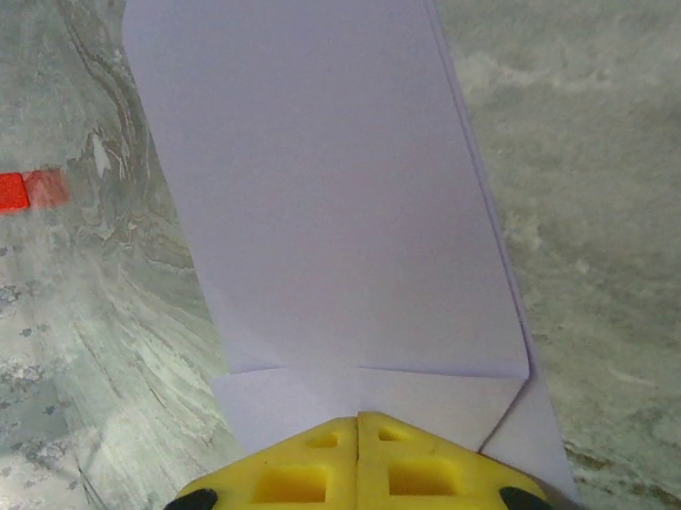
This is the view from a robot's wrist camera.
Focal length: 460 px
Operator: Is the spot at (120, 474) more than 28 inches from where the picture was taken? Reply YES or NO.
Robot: NO.
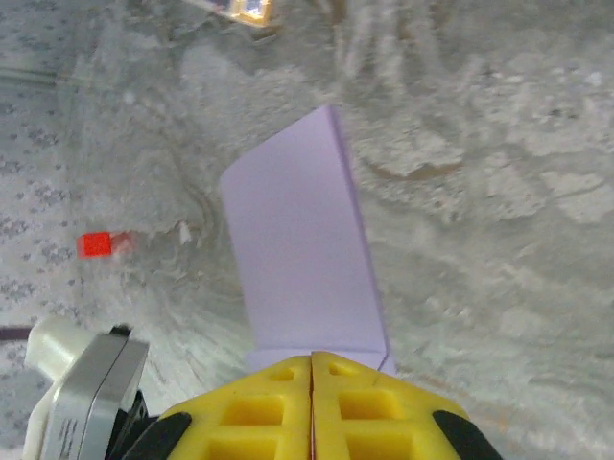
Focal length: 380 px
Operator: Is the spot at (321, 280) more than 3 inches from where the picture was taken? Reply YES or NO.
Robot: YES.
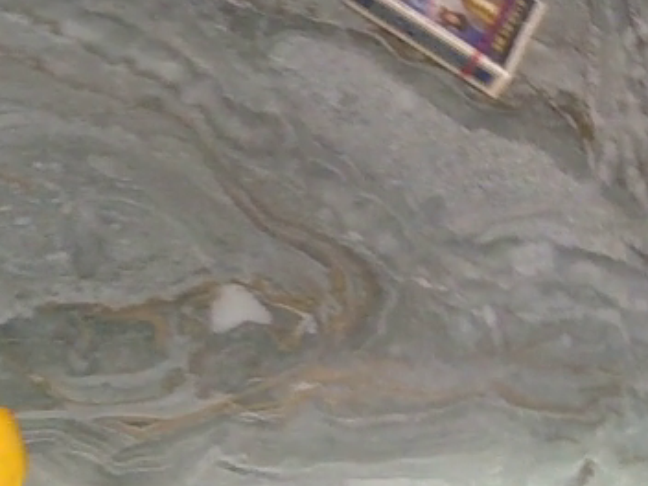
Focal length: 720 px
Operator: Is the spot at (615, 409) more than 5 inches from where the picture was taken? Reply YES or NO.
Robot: YES.
